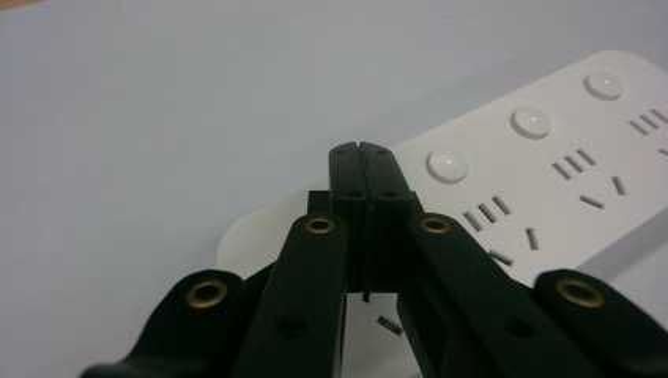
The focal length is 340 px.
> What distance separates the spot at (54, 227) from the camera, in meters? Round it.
About 0.15 meters
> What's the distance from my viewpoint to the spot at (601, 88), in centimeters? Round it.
About 15 centimeters
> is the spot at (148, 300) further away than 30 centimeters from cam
No
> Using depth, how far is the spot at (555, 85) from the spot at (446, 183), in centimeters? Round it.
About 7 centimeters
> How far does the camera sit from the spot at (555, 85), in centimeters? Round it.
About 15 centimeters
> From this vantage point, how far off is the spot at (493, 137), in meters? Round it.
About 0.14 meters
